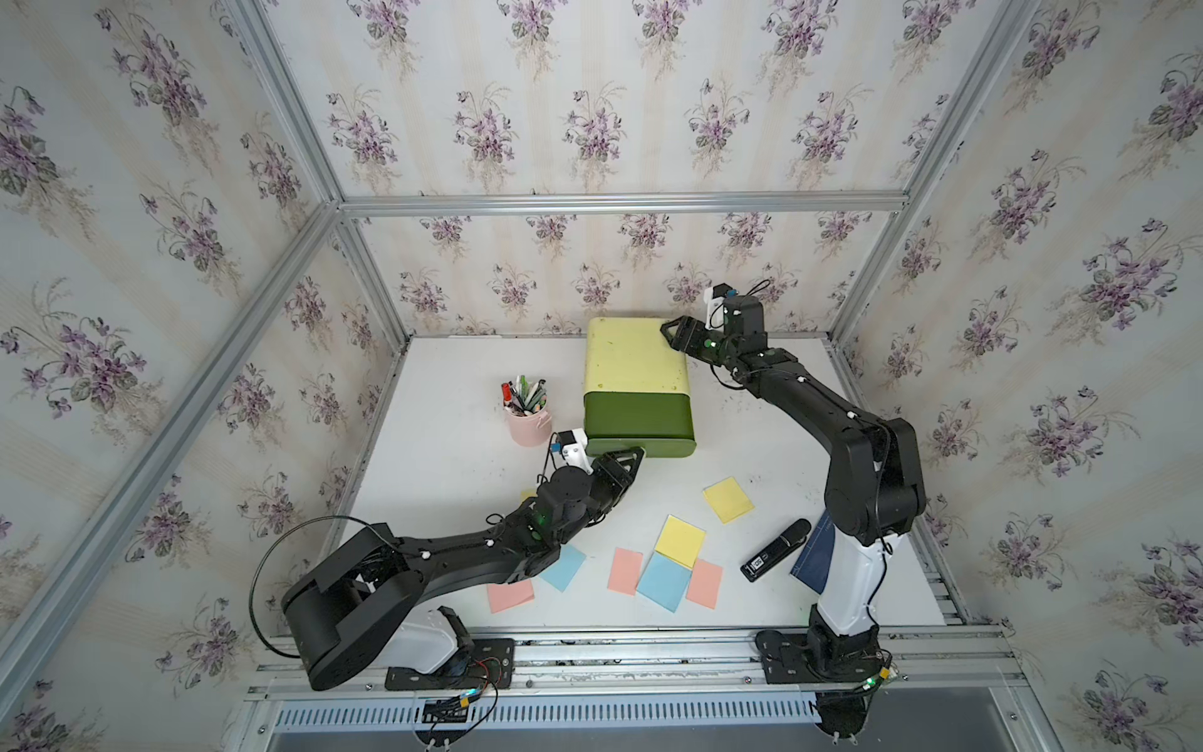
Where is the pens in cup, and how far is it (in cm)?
(520, 396), 98.1 cm
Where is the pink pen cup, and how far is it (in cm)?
(532, 429), 96.2 cm
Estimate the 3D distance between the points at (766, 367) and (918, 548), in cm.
54.7
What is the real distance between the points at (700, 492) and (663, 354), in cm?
29.9
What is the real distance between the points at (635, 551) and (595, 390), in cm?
31.7
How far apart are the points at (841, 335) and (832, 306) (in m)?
0.087
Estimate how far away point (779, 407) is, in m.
0.676
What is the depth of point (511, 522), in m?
0.637
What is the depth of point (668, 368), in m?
0.871
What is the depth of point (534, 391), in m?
0.971
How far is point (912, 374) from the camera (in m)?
1.014
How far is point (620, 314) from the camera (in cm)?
122.6
